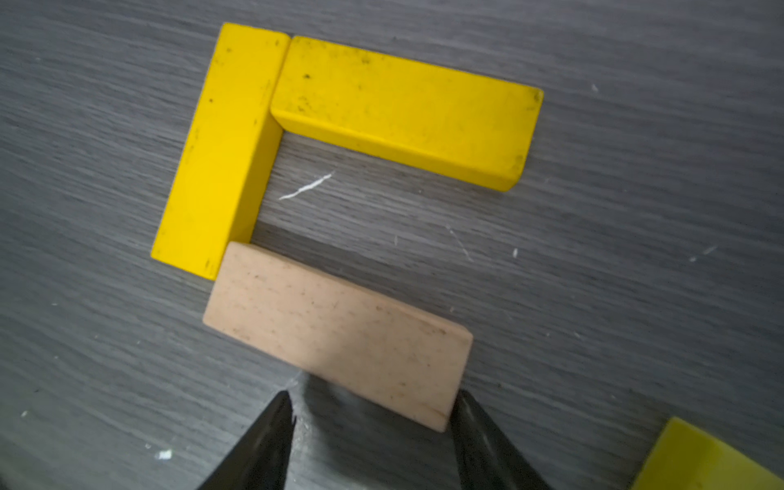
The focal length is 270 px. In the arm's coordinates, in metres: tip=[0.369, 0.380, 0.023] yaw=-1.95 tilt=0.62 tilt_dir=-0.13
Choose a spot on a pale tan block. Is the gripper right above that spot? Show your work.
Pale tan block: pixel (339, 330)
Spot straight below the gripper: (380, 403)
Error right in the picture: about -0.012 m
Error up in the picture: about 0.024 m
Picture right, in the arm's axes = (cos(yaw), sin(yaw)) = (cos(-1.95), sin(-1.95)) = (-0.370, -0.929)
Picture up, in the arm's axes = (-sin(yaw), cos(yaw)) = (0.929, -0.370)
Move = error right * picture right + error up * picture up = -0.012 * (-0.370, -0.929) + 0.024 * (0.929, -0.370) = (0.027, 0.002) m
New position = tip + move = (0.369, 0.380) + (0.027, 0.002) = (0.396, 0.382) m
Length of the move = sqrt(0.027^2 + 0.002^2) = 0.027 m
Lined up (within 0.02 m)? 0.027 >= 0.02, so no
